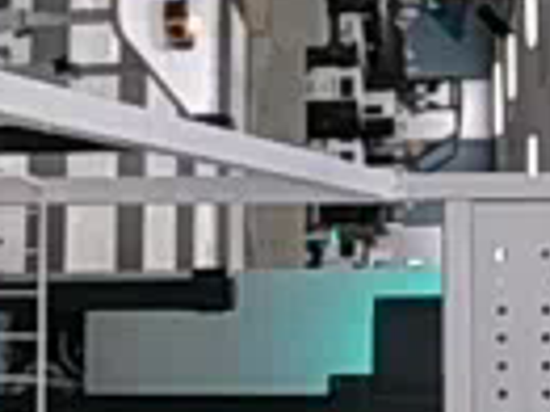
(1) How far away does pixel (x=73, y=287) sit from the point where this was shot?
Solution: roughly 6.0 ft
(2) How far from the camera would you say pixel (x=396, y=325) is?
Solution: roughly 5.0 ft
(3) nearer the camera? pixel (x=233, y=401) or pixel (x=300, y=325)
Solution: pixel (x=233, y=401)
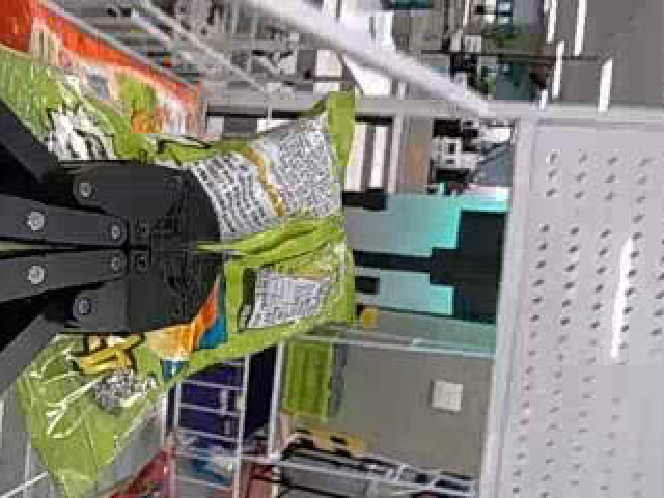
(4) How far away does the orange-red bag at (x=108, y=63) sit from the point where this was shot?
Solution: roughly 1.1 ft
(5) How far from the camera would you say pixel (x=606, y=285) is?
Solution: roughly 1.2 ft
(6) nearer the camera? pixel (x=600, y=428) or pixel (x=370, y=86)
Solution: pixel (x=600, y=428)
